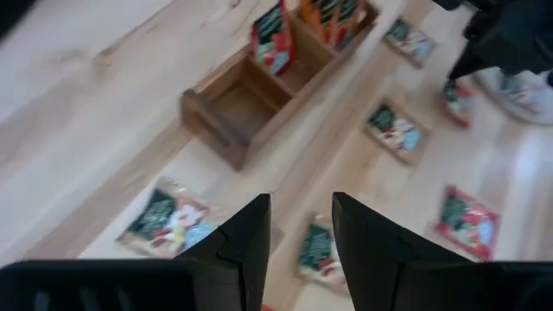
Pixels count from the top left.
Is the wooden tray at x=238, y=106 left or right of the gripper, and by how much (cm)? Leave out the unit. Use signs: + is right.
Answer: -5.3
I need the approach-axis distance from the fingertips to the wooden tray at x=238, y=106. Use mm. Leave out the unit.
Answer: 204
